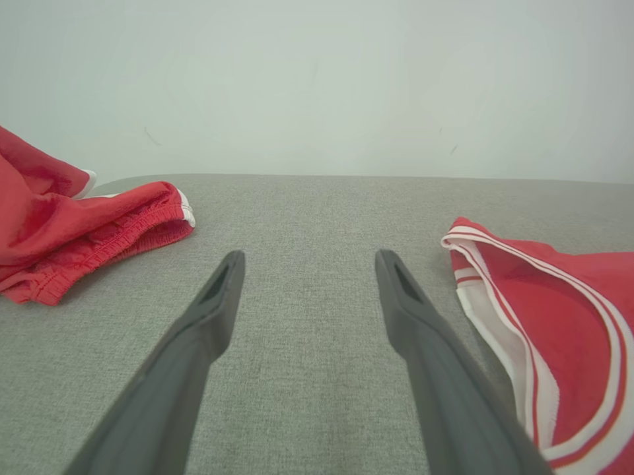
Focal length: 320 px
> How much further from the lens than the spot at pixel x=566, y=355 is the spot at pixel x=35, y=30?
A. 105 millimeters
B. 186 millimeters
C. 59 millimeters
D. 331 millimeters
D
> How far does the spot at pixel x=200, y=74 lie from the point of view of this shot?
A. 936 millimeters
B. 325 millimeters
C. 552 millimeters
C
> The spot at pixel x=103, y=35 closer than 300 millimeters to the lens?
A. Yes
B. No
B
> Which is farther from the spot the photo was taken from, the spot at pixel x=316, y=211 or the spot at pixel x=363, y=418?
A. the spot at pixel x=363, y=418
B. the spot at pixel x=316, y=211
B
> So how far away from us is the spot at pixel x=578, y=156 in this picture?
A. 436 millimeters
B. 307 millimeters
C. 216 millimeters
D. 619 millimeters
D
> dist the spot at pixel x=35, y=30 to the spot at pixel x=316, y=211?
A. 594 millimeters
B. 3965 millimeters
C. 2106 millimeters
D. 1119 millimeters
A
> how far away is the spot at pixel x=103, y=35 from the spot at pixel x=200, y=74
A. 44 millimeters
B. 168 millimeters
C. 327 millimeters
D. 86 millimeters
B
